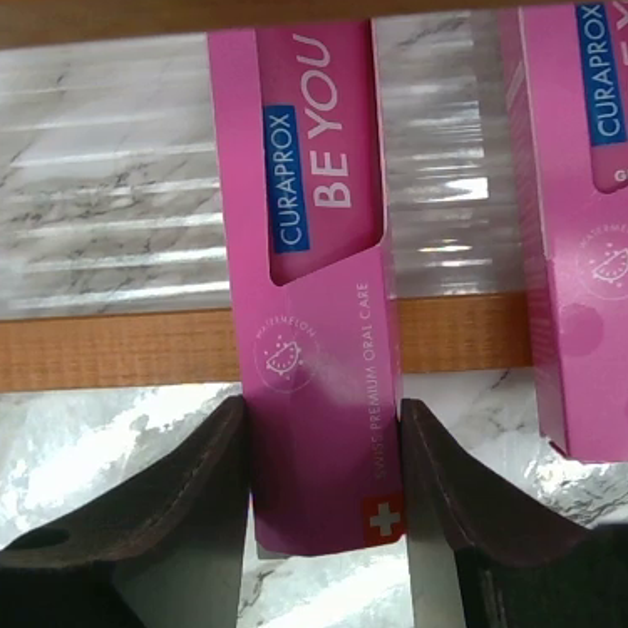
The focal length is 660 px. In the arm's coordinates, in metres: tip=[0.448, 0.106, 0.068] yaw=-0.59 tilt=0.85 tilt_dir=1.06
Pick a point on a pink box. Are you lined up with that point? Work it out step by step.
Pink box: at (319, 335)
Going straight down, the gripper lands at: (327, 417)
Gap right in the picture ≈ 0.001 m
Gap up in the picture ≈ 0.019 m
Picture right, in the arm's axes = (cos(yaw), sin(yaw)) = (cos(-0.59), sin(-0.59)) = (0.831, -0.556)
Picture up, in the arm's axes = (-sin(yaw), cos(yaw)) = (0.556, 0.831)
Move = gap right × picture right + gap up × picture up = 0.001 × (0.831, -0.556) + 0.019 × (0.556, 0.831) = (0.011, 0.015) m
Goal = tip + move = (0.448, 0.106) + (0.011, 0.015) = (0.459, 0.121) m
Distance to move = √(0.011² + 0.015²) = 0.019 m
Lined up (within 0.02 m)? 0.019 < 0.02, so yes
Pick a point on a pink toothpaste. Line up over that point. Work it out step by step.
Pink toothpaste: at (615, 32)
Going straight down, the gripper lands at: (327, 417)
Gap right in the picture ≈ 0.062 m
Gap up in the picture ≈ 0.081 m
Picture right, in the arm's axes = (cos(yaw), sin(yaw)) = (cos(-0.59), sin(-0.59)) = (0.831, -0.556)
Picture up, in the arm's axes = (-sin(yaw), cos(yaw)) = (0.556, 0.831)
Move = gap right × picture right + gap up × picture up = 0.062 × (0.831, -0.556) + 0.081 × (0.556, 0.831) = (0.097, 0.033) m
Goal = tip + move = (0.448, 0.106) + (0.097, 0.033) = (0.545, 0.139) m
Distance to move = √(0.097² + 0.033²) = 0.102 m
Lined up before the move (within 0.02 m)? 0.102 ≥ 0.02, so no
